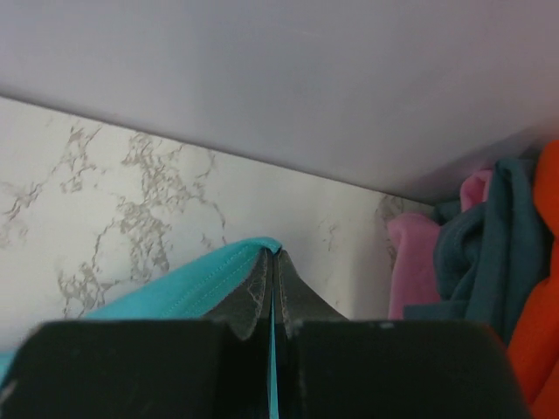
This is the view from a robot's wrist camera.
How far does the point at [557, 204] sit from the point at [383, 51]?
1. 1.8 inches 2. 3.3 inches
2. 3.3 inches

Tell me if the point at [179, 108] is farther away than the point at [513, 128].
1. No 2. Yes
2. Yes

does the camera sit more than 2 inches from the point at [383, 51]
1. Yes 2. No
1. Yes

Would you say the point at [537, 313] or the point at [162, 338] is farther from the camera?
1. the point at [537, 313] 2. the point at [162, 338]
1. the point at [537, 313]

Estimate the true distance between the point at [537, 313] and the point at [513, 128].
1. 3.0 inches 2. 0.8 inches 3. 1.6 inches
1. 3.0 inches

how far between the point at [226, 22] and the point at [162, 338]
1. 4.6 inches 2. 3.1 inches
1. 4.6 inches

Judge whether the point at [557, 204] lies more than 9 inches away from the camera.
1. No 2. Yes
1. No

